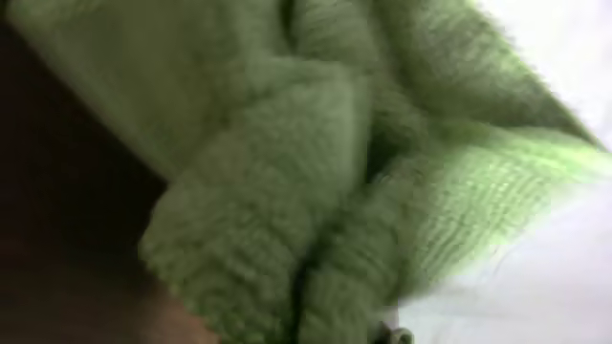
camera range to the spot at column 35, row 230 - 0.072 m
camera depth of the spot at column 147, row 277 - 0.101 m
the spot at column 13, row 53 camera distance - 0.063 m
